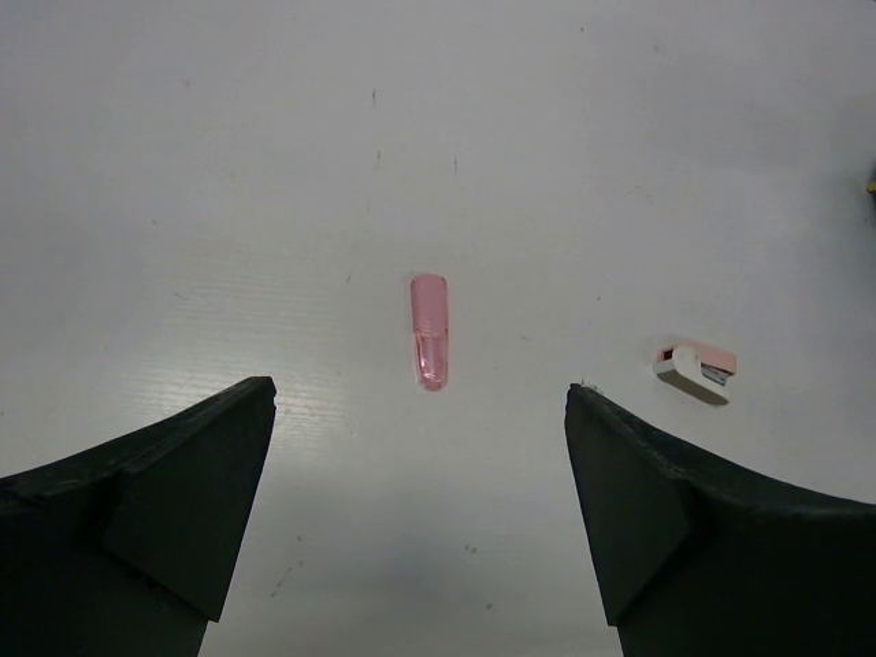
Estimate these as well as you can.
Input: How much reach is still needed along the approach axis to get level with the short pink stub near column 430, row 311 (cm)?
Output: 18cm
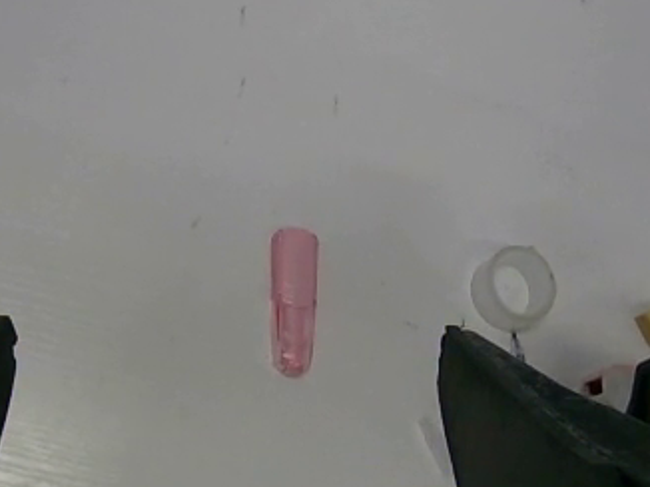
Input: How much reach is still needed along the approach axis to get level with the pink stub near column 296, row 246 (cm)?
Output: 21cm
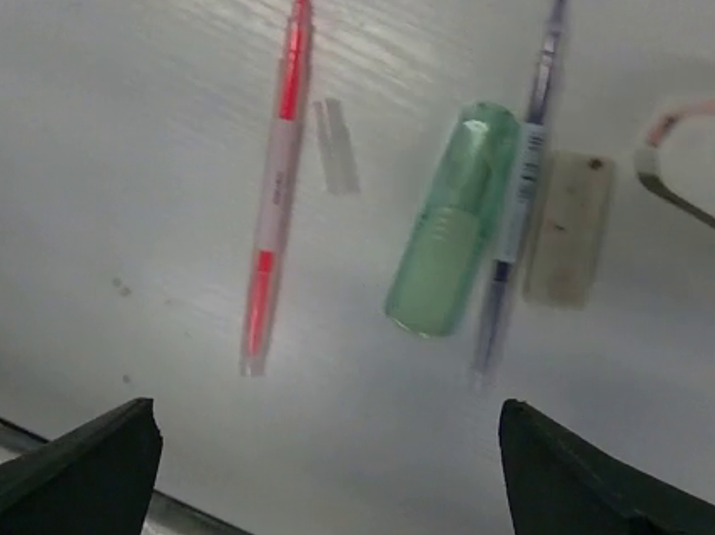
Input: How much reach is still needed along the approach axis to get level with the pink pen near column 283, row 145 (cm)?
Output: 13cm
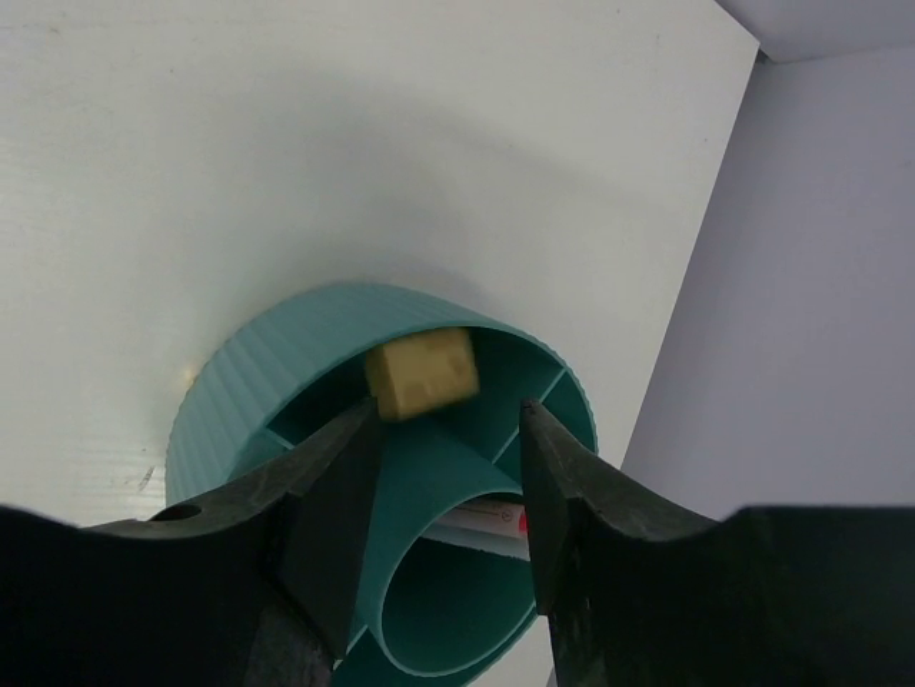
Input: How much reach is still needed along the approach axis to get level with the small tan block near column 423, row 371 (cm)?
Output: 2cm
